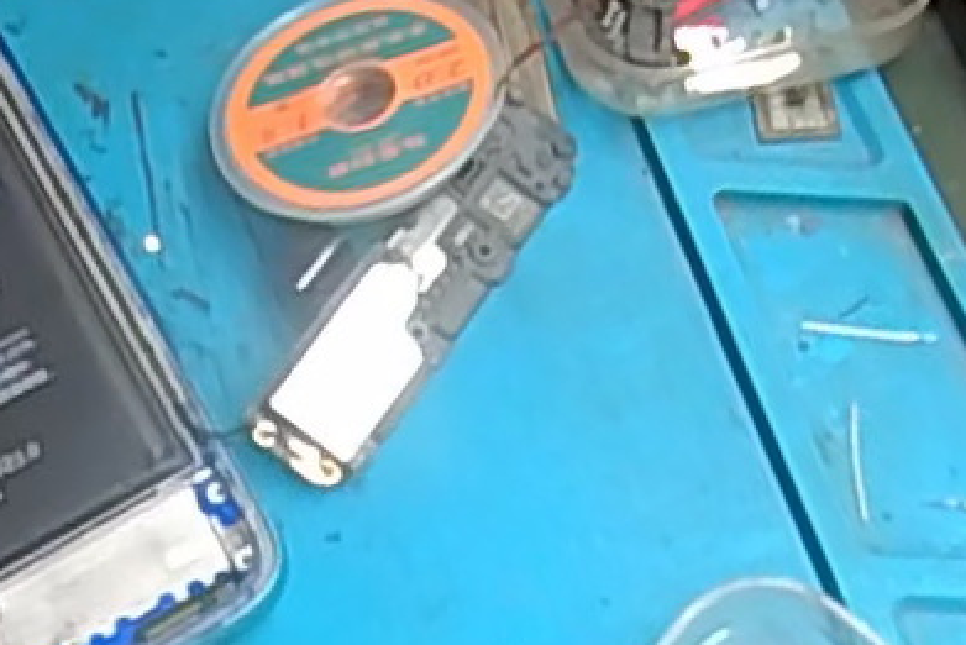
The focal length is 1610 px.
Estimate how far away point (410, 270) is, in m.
0.238
